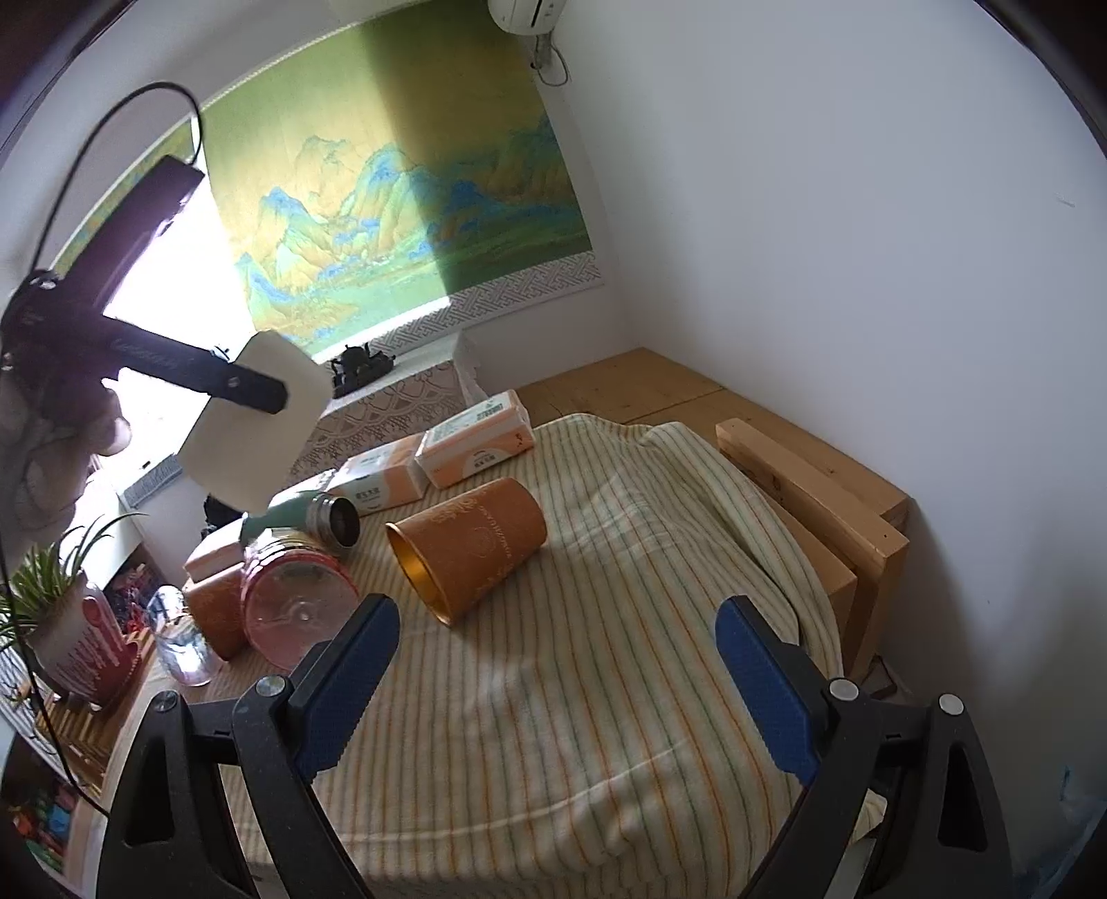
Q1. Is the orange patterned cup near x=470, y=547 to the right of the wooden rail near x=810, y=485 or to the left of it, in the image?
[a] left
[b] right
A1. a

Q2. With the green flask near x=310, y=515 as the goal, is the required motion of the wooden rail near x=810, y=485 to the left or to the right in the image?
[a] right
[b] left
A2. b

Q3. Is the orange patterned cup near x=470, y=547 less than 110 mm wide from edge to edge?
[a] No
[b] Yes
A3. b

